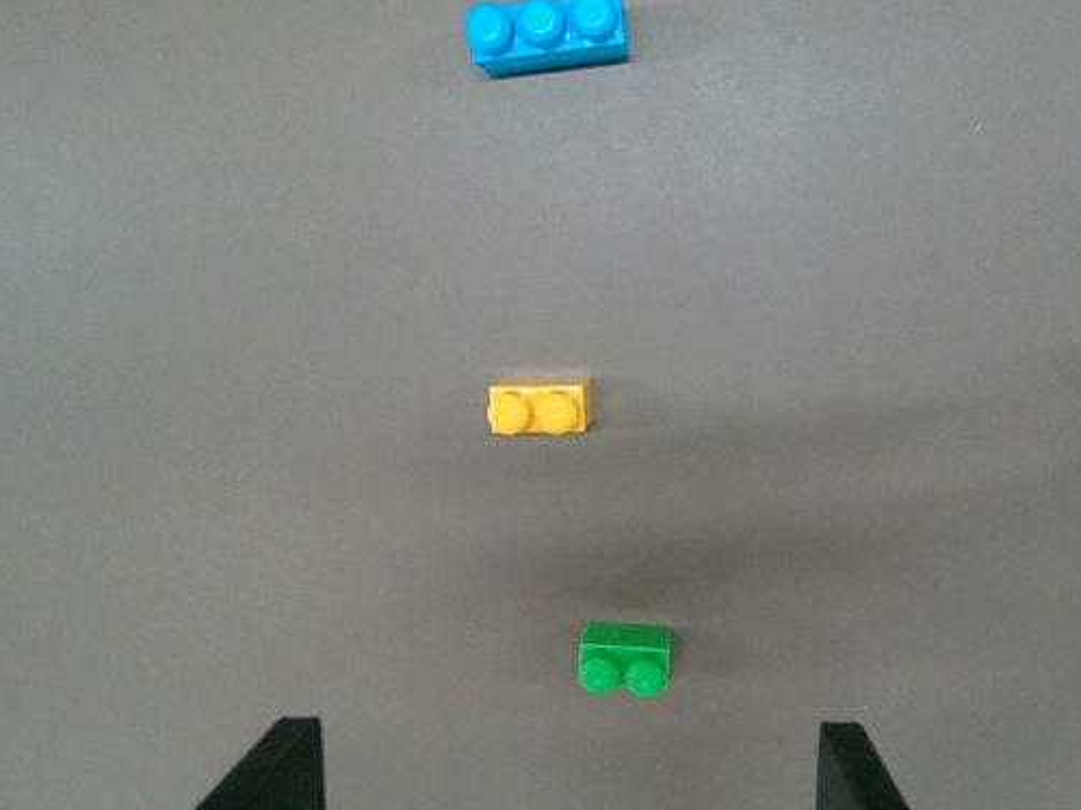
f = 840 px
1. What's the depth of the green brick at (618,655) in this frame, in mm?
579 mm from the camera.
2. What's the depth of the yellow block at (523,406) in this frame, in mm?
543 mm from the camera.
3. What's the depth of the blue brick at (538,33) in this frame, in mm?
499 mm from the camera.
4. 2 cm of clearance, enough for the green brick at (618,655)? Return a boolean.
false
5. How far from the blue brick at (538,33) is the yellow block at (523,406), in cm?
About 22.7 cm.
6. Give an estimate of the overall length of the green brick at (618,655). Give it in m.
Approximately 0.063 m.
